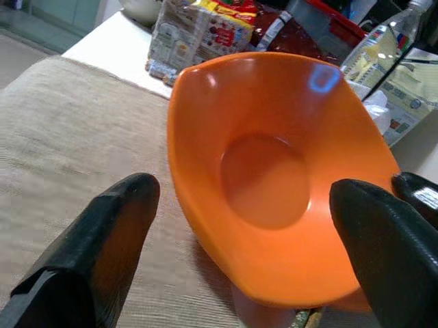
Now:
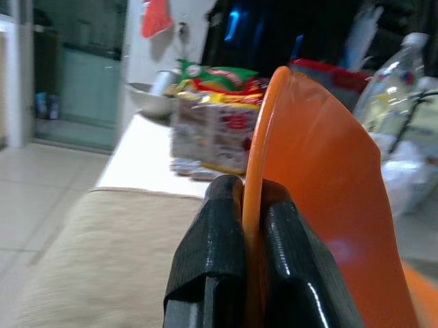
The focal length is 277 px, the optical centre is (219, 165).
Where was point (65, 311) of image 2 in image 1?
[5, 141]
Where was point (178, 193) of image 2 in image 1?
[148, 89]
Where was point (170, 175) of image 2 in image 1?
[142, 74]
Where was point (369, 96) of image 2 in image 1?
[359, 50]
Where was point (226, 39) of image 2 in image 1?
out of view
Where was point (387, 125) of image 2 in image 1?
[367, 77]
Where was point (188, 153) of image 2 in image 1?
[165, 59]
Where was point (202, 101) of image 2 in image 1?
[194, 3]
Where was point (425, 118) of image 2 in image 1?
[401, 81]
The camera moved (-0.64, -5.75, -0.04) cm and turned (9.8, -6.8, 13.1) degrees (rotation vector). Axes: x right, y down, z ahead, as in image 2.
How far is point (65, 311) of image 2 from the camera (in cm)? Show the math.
Same point in image 1: (5, 141)
Lens distortion: small
Corrected for the turn = (5, 141) rotated by (-9.8, 6.8, -13.1) degrees = (56, 231)
Parallax in y = 231 − 311 = -80 px
Pixels from centre = 231 − 165 = 66 px
Depth = (focal length × move down − pixels from centre × move ahead) ÷ parallax = (277 × (-5.75) − 66 × (-0.04)) ÷ (-80) = (-1592.75 − (-2.64)) ÷ (-80) = -1590.11 ÷ (-80) = 19.9 cm
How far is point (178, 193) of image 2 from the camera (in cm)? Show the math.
Same point in image 1: (148, 89)
Lens distortion: small
Corrected for the turn = (148, 89) rotated by (-9.8, 6.8, -13.1) degrees = (174, 152)
Parallax in y = 152 − 193 = -41 px
Pixels from centre = 152 − 165 = -13 px
Depth = (focal length × move down − pixels from centre × move ahead) ÷ parallax = (277 × (-5.75) − (-13) × (-0.04)) ÷ (-41) = (-1592.75 − 0.52) ÷ (-41) = -1593.27 ÷ (-41) = 38.9 cm
